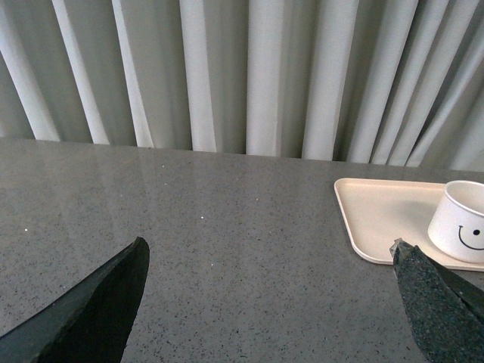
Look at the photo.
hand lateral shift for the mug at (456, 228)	28.1 cm right
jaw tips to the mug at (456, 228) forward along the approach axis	24.2 cm
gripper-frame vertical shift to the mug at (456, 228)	18.2 cm down
